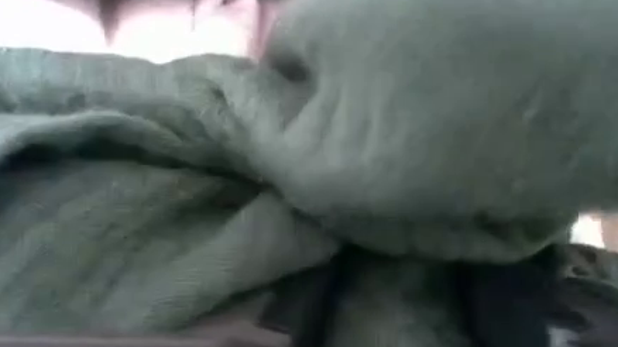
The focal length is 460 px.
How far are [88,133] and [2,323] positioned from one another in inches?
1.33

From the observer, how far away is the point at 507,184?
0.066 m

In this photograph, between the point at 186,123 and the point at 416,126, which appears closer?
the point at 416,126

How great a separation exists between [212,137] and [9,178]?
3.7cm

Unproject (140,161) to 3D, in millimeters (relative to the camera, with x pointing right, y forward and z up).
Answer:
(-32, 88, 2)

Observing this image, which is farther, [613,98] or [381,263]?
[381,263]

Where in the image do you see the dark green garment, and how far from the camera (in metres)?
(394, 308), 0.078 metres

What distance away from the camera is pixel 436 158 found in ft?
0.217

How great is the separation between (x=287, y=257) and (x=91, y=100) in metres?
0.052

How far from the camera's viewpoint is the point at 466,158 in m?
0.066

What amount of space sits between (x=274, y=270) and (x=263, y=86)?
33 millimetres

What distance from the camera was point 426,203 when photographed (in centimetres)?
6.8

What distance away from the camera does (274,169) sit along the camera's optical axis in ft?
0.253

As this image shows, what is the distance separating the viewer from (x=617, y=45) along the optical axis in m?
0.061

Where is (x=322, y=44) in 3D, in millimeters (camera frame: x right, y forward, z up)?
(2, 78, 22)

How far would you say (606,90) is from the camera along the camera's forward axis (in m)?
0.062

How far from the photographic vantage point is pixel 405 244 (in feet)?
0.248
